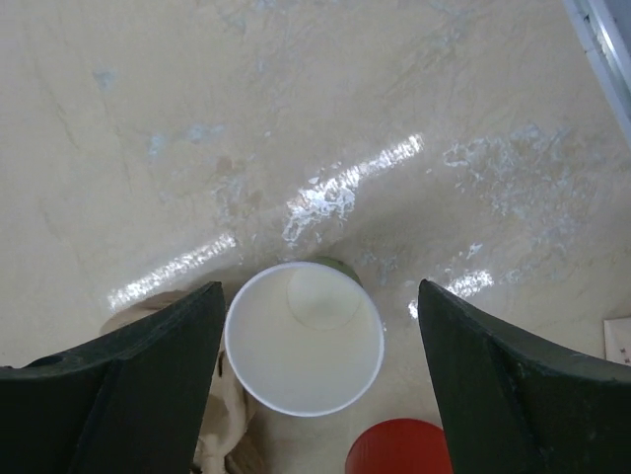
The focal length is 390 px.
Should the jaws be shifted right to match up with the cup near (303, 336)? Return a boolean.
false
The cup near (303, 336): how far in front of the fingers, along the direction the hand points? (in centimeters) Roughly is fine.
6 cm
